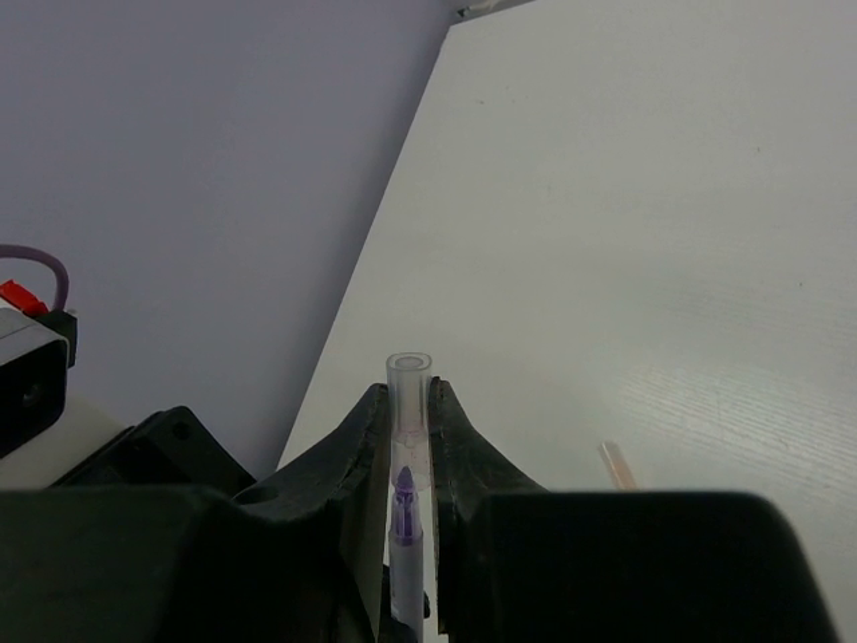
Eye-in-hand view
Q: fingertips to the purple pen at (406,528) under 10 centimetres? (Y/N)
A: Y
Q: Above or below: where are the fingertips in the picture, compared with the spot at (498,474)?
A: above
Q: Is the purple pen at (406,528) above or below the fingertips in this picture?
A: below
